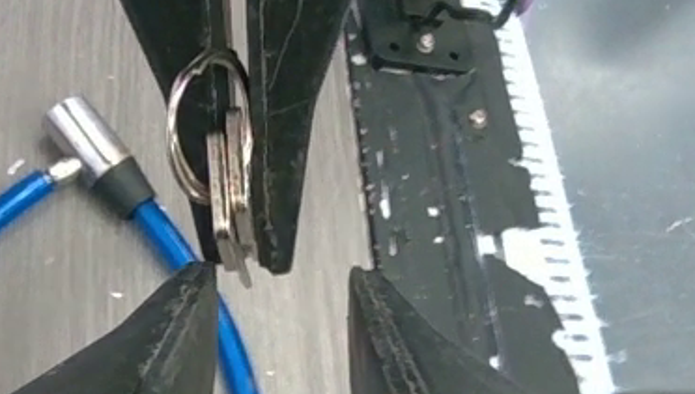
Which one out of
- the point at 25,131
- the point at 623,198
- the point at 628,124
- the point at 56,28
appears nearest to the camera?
the point at 25,131

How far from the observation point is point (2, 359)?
0.325 meters

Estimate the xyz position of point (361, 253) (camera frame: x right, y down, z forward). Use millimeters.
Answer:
(6, 29, 417)

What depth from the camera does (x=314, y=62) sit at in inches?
4.64

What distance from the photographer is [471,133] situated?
18.87 inches

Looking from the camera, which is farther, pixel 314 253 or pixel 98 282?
pixel 314 253

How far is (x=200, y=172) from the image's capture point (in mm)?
130

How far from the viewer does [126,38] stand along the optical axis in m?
0.420

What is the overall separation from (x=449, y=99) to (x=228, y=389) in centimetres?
22.5

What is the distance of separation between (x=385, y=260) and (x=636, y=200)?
18.3 cm

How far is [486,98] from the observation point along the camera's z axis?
19.63 inches

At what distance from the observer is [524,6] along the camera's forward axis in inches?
21.69

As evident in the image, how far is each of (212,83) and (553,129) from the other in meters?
0.418

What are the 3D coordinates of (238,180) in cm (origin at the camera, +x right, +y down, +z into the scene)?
(-1.8, -0.3, 12.9)

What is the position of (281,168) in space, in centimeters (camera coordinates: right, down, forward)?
(-1.1, -0.5, 13.1)

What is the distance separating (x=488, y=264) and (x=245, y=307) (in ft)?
0.459

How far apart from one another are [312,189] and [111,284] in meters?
0.118

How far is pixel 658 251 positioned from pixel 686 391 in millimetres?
84

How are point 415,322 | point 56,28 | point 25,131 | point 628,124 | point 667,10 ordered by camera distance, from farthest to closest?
point 667,10
point 628,124
point 56,28
point 25,131
point 415,322

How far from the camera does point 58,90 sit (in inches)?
15.35

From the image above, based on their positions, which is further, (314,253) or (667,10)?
(667,10)

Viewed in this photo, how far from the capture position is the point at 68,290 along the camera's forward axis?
13.72 inches

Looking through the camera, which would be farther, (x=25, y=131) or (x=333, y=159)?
(x=333, y=159)
